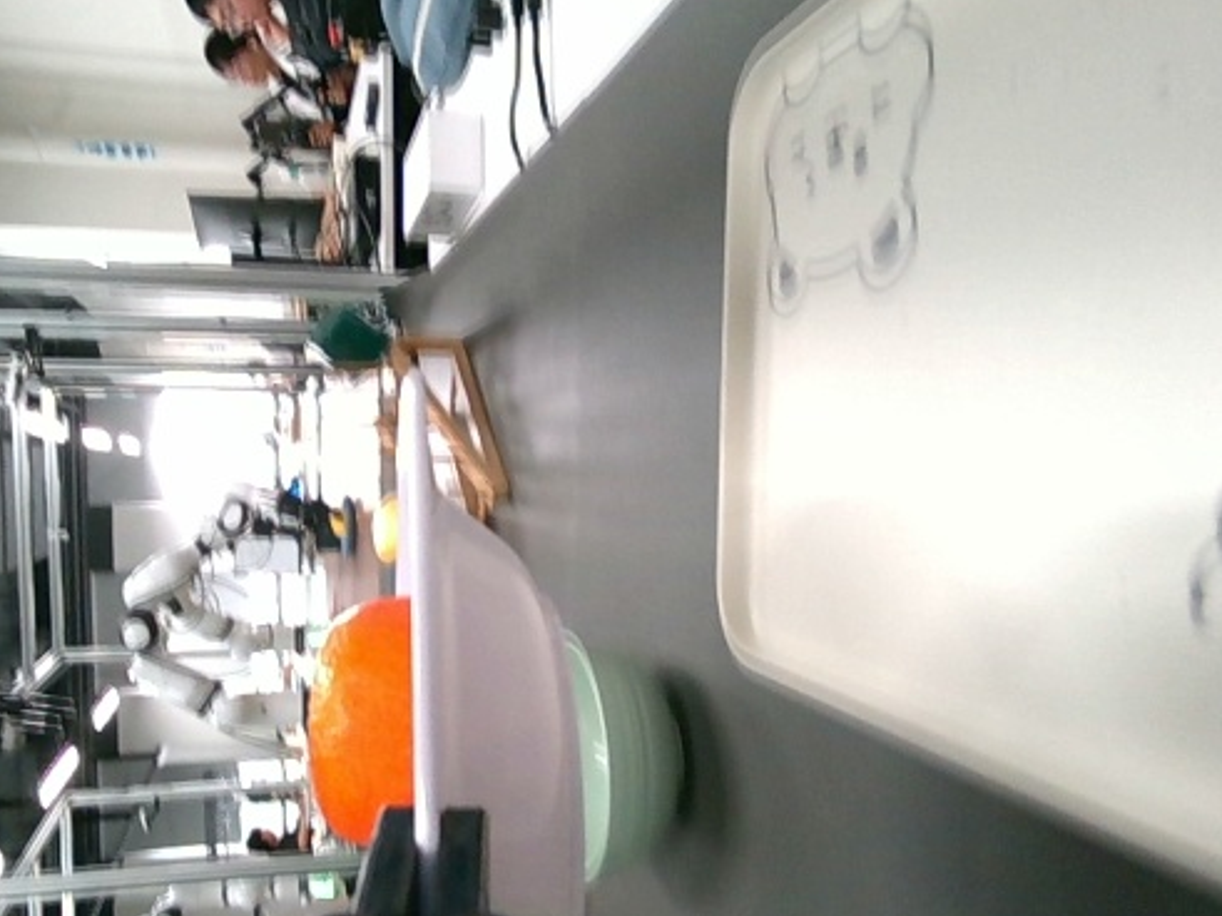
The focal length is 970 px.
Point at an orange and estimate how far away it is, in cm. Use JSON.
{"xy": [362, 752], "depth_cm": 22.3}
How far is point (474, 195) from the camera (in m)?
1.081
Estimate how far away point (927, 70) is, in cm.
32.6
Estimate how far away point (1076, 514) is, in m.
0.264
